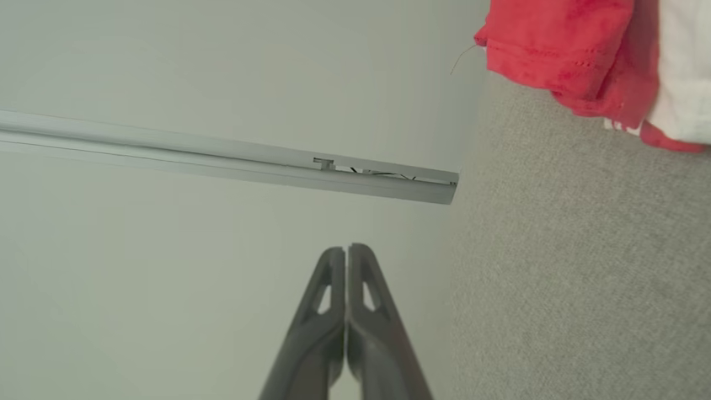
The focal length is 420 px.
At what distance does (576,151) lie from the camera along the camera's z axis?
8.88 inches

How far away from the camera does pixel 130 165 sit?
70.8 centimetres

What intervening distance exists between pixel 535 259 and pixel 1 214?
2.923 feet

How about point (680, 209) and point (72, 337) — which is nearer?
point (680, 209)

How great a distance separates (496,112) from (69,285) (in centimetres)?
84.0

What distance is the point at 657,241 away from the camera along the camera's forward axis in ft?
0.54

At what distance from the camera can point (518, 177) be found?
284mm

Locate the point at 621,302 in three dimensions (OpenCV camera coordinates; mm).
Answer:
(111, 43, 176)

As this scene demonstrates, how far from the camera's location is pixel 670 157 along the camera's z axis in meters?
0.17

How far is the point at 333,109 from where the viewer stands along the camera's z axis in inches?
27.31

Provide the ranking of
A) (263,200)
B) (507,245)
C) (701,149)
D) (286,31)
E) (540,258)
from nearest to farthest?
(701,149), (540,258), (507,245), (286,31), (263,200)

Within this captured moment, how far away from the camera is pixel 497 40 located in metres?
0.24

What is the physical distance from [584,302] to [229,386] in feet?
2.88

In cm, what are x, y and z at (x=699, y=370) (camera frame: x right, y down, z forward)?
(11.5, 5.7, 13.8)

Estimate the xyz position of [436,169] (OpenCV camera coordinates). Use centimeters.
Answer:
(14.1, -5.3, 74.2)

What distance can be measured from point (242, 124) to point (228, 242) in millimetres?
226

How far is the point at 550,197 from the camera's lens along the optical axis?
241 millimetres

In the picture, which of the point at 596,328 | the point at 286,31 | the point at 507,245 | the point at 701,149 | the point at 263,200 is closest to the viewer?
the point at 701,149

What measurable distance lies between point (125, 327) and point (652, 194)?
92.4 cm

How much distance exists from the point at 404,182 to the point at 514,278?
496mm

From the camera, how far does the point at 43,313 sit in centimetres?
80.6

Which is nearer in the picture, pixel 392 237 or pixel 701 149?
pixel 701 149
